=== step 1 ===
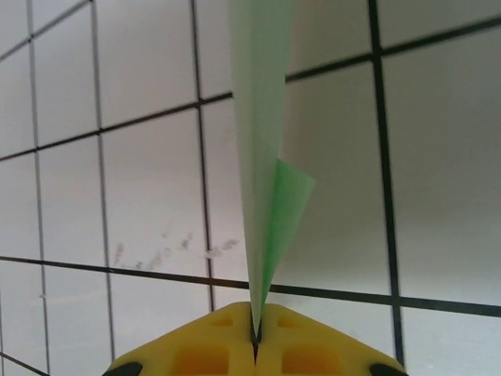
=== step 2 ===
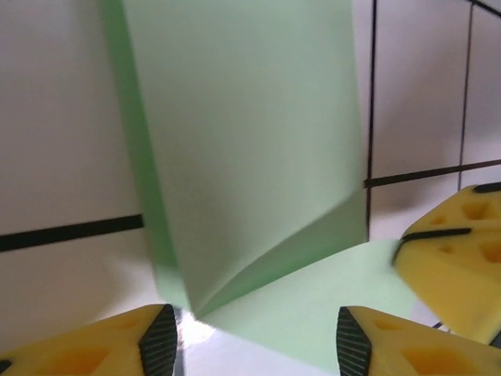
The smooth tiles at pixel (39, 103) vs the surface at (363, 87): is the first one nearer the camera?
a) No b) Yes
b
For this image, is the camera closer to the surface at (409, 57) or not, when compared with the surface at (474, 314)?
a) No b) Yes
a
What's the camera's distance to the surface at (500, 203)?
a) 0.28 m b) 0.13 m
b
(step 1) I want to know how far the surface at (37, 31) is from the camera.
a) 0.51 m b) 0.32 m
b
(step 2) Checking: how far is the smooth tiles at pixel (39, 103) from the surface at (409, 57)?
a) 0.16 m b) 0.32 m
a
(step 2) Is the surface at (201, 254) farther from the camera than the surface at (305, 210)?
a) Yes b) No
b
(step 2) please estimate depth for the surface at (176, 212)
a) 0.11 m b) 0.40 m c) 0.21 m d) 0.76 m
a
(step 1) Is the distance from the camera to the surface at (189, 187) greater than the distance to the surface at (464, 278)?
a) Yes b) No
a
